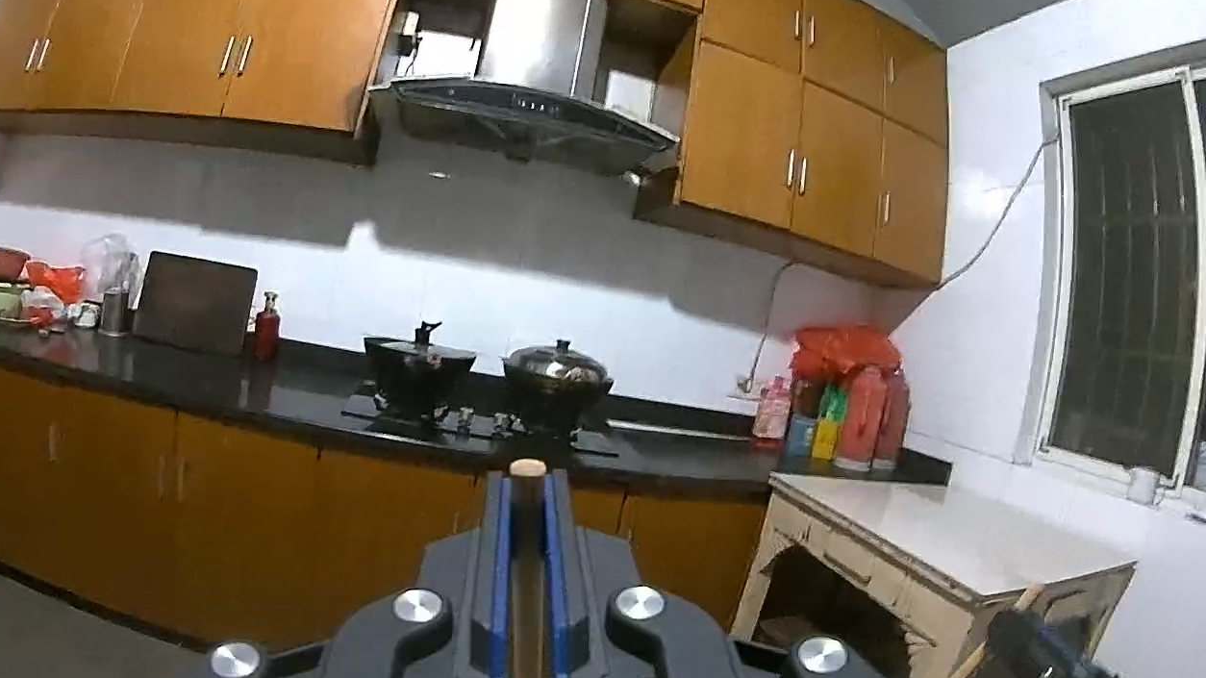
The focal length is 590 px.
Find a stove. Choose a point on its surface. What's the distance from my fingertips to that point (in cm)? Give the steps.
Where the fingertips would meet: pixel (526, 499), depth ≈ 13.1 cm
Stove: pixel (451, 423), depth ≈ 150.0 cm
Forward = object depth - fingertip depth = 150.0 - 13.1 = 136.9 cm
Right of the fingertips ≈ -19.5 cm
Down from the fingertips ≈ 16.5 cm
Distance = √(forward² + right² + down²) = √(136.9² + (-19.5)² + 16.5²) = 139.3 cm
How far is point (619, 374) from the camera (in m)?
1.970
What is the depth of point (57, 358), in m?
1.222
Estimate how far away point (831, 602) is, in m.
1.412
